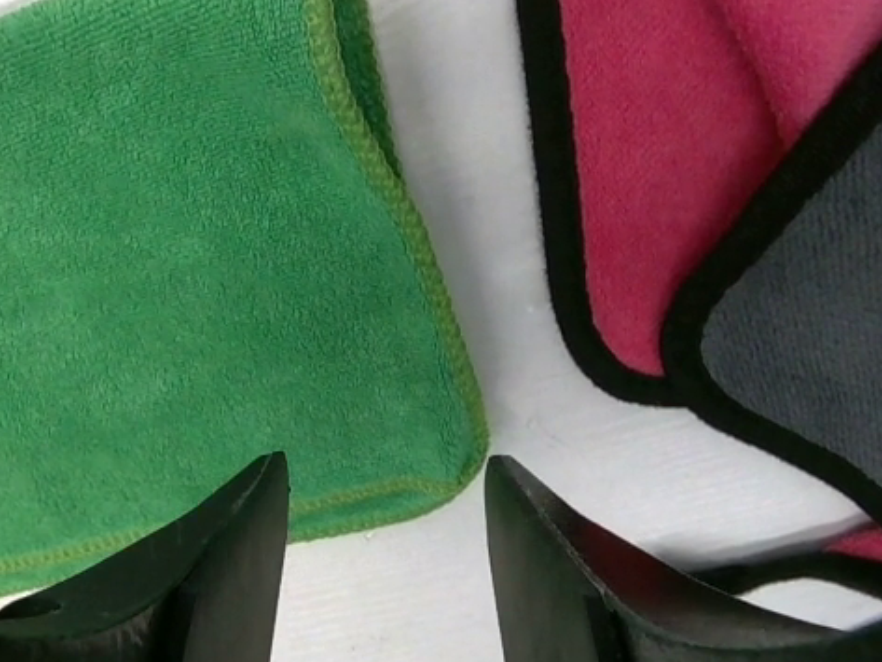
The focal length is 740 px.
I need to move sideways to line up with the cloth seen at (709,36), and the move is 6.6cm to the right.
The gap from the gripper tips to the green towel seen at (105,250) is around 9.2cm.
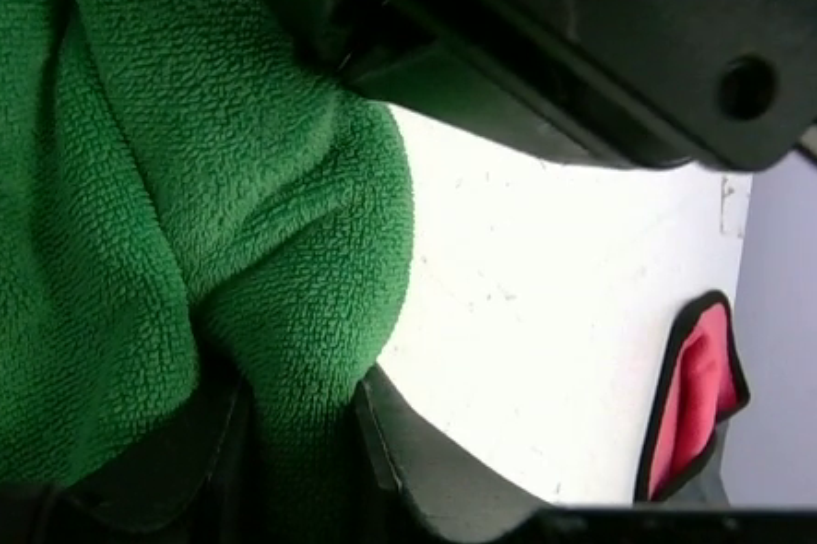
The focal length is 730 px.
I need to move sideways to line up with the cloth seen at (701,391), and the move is 24.8cm to the right.
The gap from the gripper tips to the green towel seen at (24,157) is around 6.8cm.
